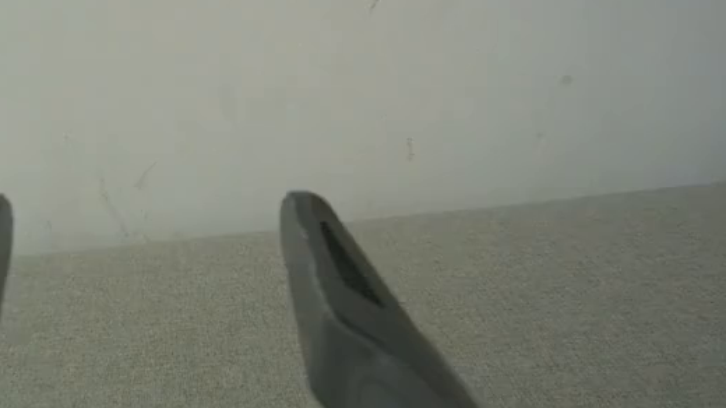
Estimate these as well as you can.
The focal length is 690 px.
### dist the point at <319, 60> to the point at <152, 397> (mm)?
around 328 millimetres

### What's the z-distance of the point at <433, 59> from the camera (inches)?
around 23.2 inches

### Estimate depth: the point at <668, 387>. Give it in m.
around 0.337 metres

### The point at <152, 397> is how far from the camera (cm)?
around 32.2 centimetres

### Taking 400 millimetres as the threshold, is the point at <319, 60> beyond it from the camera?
yes

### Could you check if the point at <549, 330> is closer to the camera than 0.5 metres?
yes

